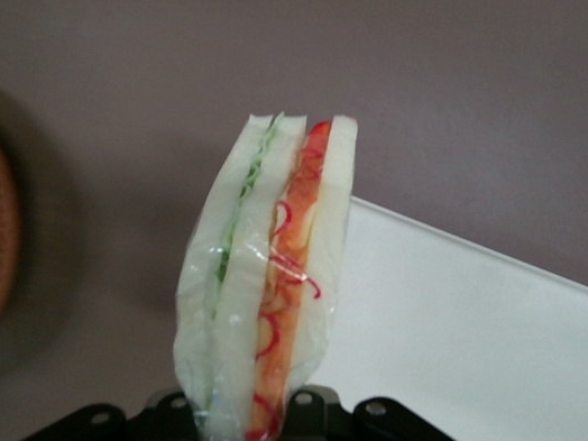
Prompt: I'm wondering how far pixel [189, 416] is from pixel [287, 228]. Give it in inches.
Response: Approx. 2.5 inches

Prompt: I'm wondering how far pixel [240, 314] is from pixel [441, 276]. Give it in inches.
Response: Approx. 12.0 inches

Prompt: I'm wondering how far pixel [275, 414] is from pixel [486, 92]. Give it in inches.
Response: Approx. 13.8 inches

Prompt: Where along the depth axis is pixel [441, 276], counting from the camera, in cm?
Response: Approx. 39.7 centimetres

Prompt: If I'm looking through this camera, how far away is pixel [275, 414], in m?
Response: Approx. 0.123 metres

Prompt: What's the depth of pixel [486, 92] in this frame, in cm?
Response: Approx. 37.7 centimetres

